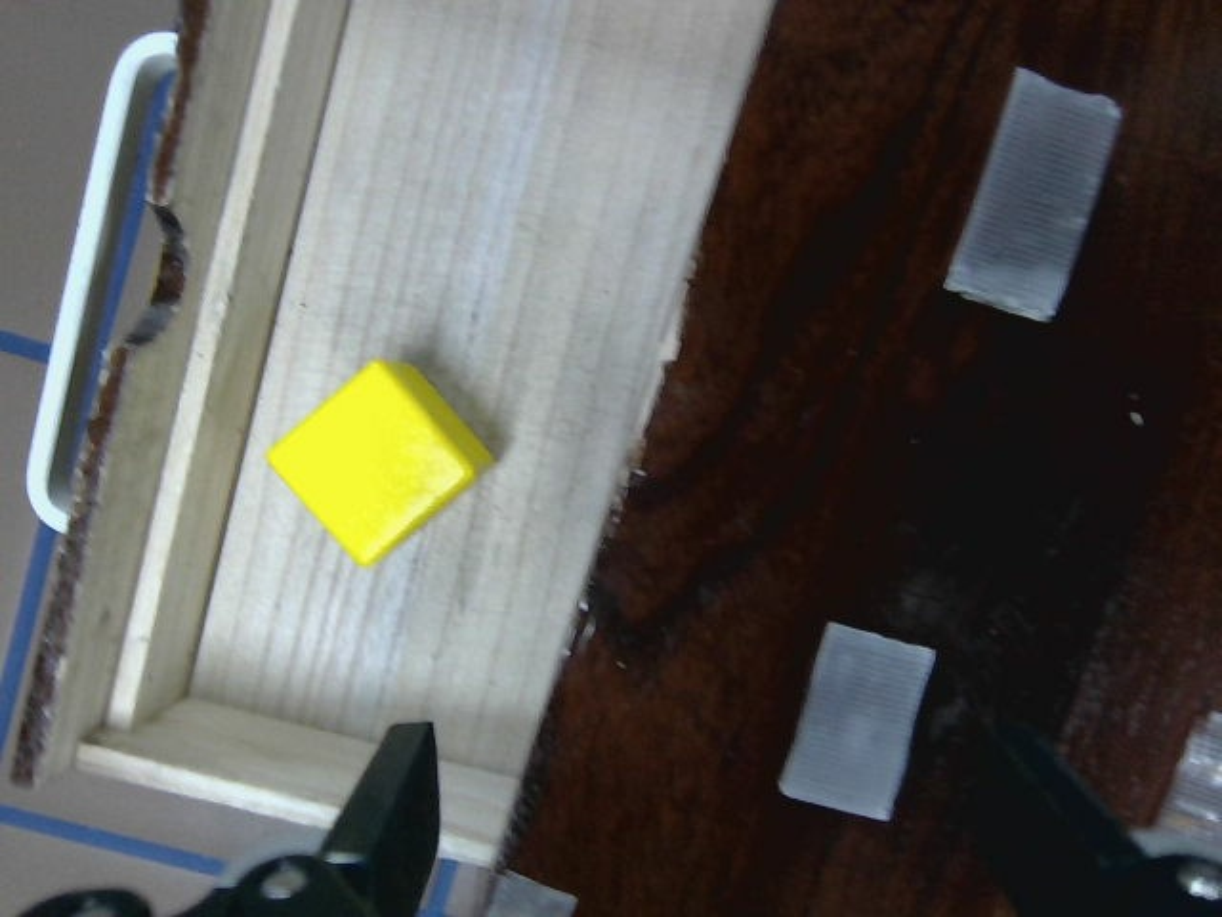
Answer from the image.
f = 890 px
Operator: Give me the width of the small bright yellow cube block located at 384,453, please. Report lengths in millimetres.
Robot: around 54 millimetres
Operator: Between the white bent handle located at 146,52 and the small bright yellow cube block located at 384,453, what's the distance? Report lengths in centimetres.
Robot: around 14.6 centimetres
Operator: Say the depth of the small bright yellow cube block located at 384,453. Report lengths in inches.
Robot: around 11.0 inches
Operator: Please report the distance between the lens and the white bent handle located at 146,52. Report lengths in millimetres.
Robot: around 278 millimetres
